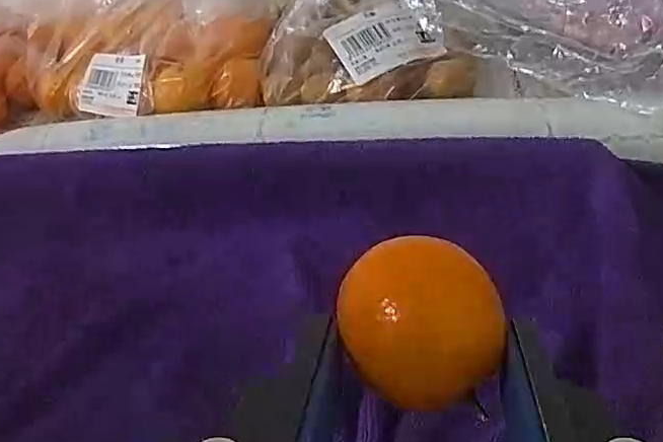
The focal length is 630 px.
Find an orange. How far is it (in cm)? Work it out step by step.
Pixel: (417, 308)
Endpoints: (381, 242), (462, 398)
Size in pixels = sqrt((462 - 381)^2 + (398 - 242)^2) = 176 px
True size ≈ 3.3 cm
Depth = focal length * true size / size in pixels = 630 * 3.3 / 176 = 11.8 cm
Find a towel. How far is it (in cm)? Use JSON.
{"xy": [73, 317], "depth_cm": 22.1}
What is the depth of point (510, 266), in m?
0.222
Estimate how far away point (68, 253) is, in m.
0.246
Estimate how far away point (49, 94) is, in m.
0.342
